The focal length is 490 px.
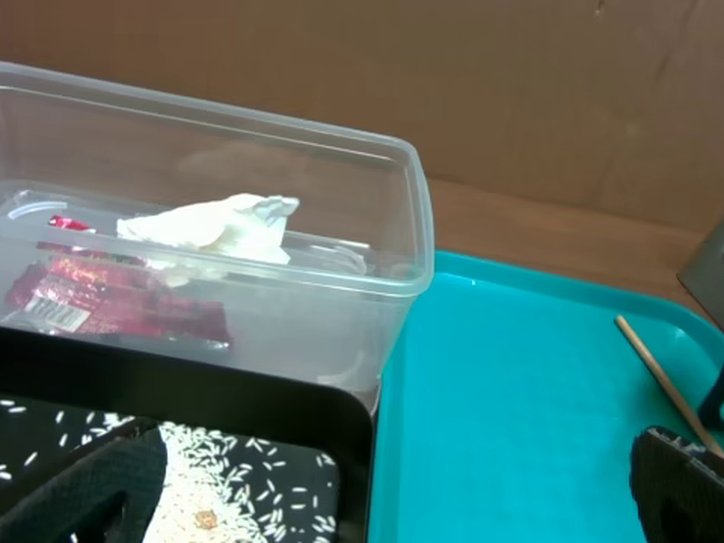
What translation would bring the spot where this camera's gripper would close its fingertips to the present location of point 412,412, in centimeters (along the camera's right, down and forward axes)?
(2.5, 5.4, 21.1)

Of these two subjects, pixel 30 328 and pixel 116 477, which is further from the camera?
pixel 30 328

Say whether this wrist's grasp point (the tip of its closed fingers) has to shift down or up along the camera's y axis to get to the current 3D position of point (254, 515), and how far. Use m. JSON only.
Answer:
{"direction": "down", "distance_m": 0.082}

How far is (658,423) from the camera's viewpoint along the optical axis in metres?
0.331

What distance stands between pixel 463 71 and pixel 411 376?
1.221 feet

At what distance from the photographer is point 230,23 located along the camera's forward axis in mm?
538

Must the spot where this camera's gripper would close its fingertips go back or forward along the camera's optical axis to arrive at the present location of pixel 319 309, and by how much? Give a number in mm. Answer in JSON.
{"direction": "forward", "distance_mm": 156}

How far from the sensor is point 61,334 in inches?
10.66

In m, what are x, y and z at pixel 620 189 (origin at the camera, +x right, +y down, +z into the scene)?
(0.335, -0.107, 0.608)

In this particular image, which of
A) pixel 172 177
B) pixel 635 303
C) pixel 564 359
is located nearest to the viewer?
pixel 564 359

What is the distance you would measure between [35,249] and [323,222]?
0.715ft

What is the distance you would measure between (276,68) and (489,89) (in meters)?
0.242

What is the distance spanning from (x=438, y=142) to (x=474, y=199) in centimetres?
8.3

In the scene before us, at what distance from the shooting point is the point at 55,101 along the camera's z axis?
372 mm

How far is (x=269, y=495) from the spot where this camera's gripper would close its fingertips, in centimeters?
17.7

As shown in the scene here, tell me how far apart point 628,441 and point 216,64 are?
1.793 feet

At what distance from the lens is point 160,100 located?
0.370 m

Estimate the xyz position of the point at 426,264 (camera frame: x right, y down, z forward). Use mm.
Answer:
(33, -3, 251)

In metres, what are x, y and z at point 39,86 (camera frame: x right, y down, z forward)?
(-0.228, -0.132, 0.366)

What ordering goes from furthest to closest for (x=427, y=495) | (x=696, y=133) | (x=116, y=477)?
(x=696, y=133) > (x=427, y=495) > (x=116, y=477)

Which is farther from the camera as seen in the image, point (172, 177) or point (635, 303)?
point (635, 303)

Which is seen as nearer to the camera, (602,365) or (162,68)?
(602,365)

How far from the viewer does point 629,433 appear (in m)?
0.319

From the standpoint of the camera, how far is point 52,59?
0.580 m

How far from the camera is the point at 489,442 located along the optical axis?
0.295m

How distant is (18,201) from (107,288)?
21.4cm

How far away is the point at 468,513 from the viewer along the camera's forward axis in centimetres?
25.5
